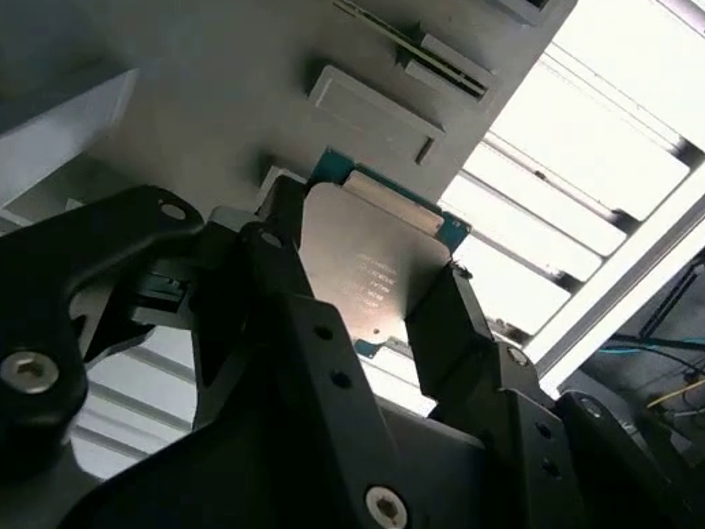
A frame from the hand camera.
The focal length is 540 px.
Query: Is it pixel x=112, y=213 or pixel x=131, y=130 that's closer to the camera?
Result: pixel x=112, y=213
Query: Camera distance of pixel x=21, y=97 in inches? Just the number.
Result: 6.3
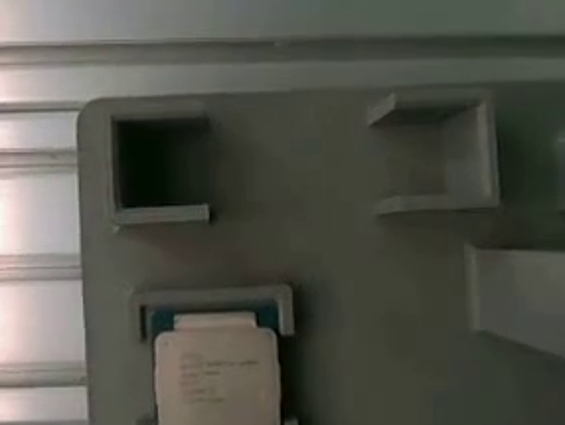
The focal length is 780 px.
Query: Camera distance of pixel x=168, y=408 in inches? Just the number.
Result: 10.5
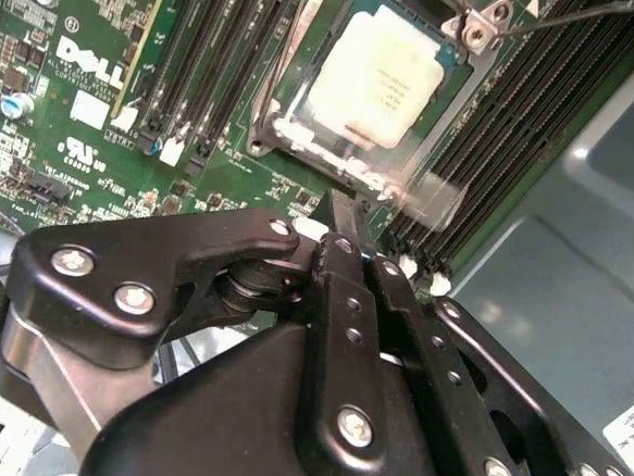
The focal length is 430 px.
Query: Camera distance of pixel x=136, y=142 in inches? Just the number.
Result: 6.7
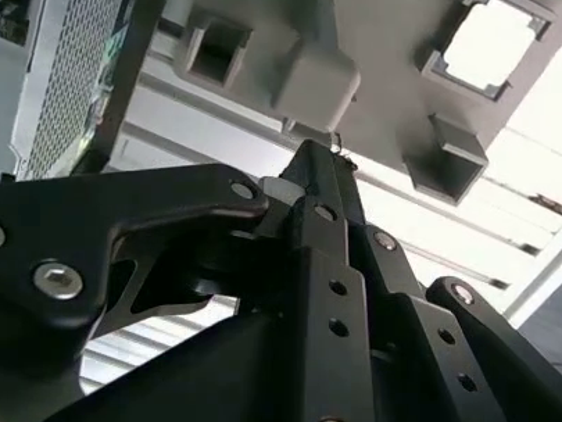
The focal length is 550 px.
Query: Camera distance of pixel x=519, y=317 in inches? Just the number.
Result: 18.2
